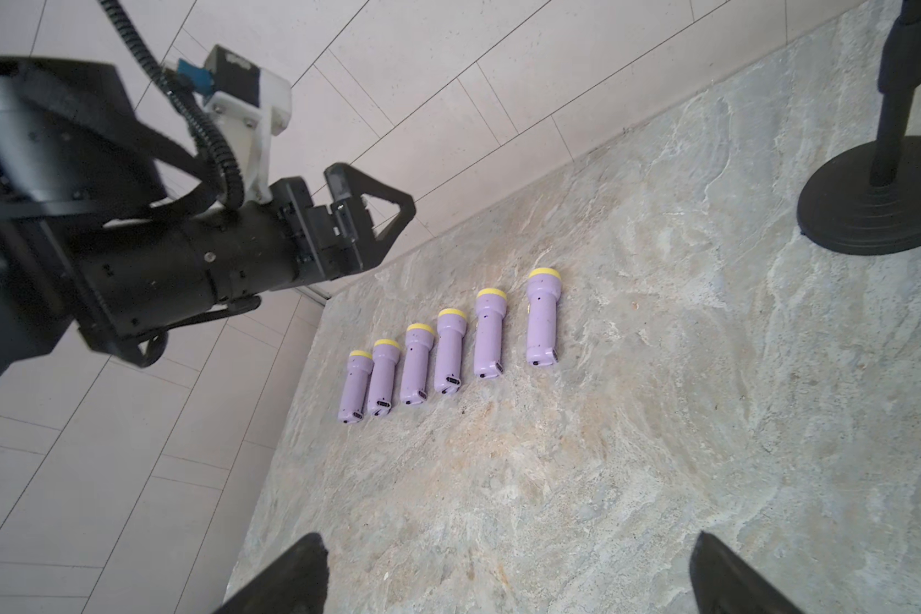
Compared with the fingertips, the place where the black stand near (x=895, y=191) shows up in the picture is higher.
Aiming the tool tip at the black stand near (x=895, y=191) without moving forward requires 34.1 cm to the right and 5.1 cm up.
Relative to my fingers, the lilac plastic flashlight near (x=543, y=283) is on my right.
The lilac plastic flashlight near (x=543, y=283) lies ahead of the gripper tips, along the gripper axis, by 41.5 cm.
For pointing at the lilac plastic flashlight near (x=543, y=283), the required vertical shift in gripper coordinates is down.
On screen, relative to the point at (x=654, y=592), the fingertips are higher.
